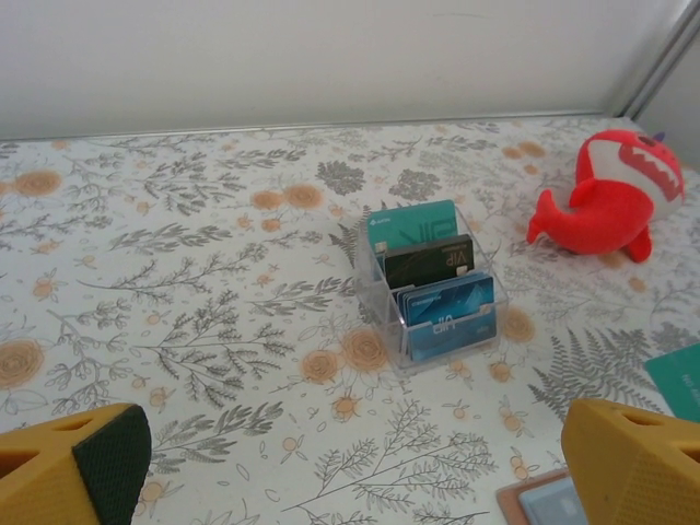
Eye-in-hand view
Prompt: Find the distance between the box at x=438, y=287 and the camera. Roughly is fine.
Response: Looking through the camera, the box at x=438, y=287 is about 35 cm away.

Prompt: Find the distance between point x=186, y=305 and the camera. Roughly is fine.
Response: Looking through the camera, point x=186, y=305 is about 36 cm away.

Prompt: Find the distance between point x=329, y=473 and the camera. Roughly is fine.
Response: Looking through the camera, point x=329, y=473 is about 29 cm away.

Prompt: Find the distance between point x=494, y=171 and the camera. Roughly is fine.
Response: Looking through the camera, point x=494, y=171 is about 57 cm away.

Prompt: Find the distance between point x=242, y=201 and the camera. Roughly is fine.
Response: Looking through the camera, point x=242, y=201 is about 45 cm away.

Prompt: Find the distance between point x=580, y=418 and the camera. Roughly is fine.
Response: Looking through the camera, point x=580, y=418 is about 9 cm away.

